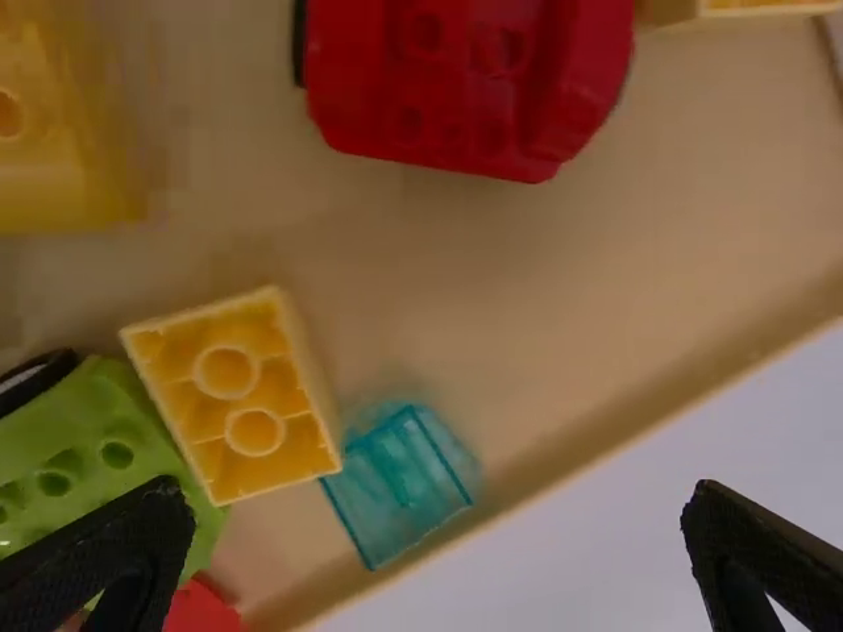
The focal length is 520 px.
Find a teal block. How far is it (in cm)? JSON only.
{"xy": [401, 483], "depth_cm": 13.3}
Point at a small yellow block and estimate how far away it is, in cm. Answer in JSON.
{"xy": [231, 387], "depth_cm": 11.2}
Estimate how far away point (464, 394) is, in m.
0.15
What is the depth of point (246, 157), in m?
0.12
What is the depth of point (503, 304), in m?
0.14
